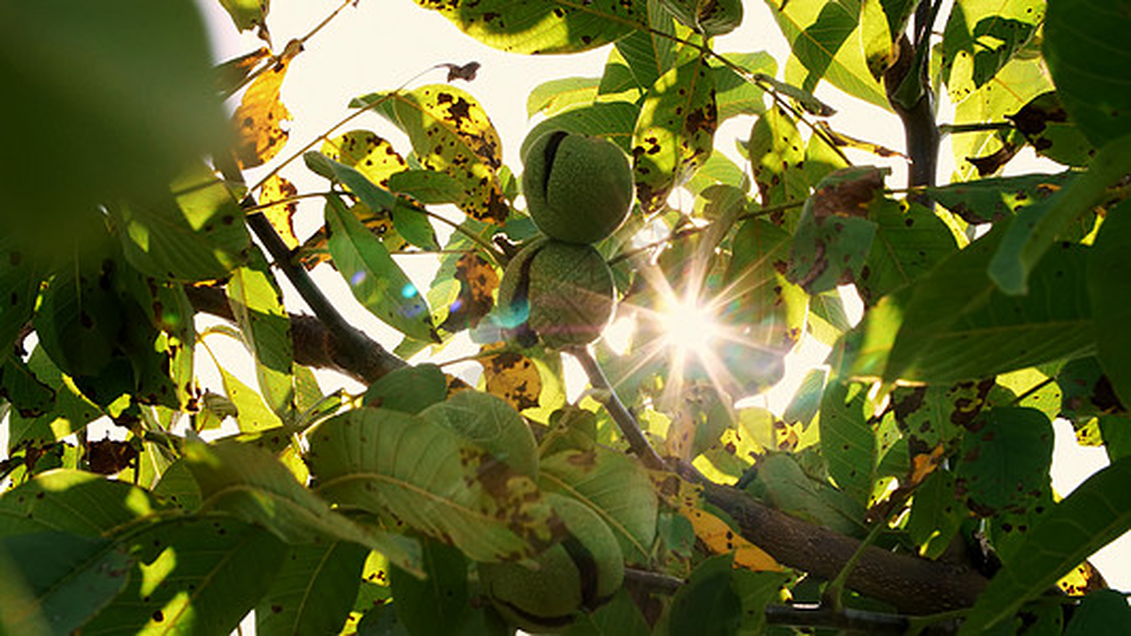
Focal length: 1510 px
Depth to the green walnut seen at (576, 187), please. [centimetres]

64.9cm.

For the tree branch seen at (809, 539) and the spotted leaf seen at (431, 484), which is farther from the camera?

The tree branch.

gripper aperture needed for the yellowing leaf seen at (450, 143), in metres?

0.040m.

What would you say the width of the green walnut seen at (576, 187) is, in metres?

0.048m.

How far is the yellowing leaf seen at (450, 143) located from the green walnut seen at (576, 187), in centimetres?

12.2cm.

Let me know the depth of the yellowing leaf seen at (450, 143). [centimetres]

75.0cm.

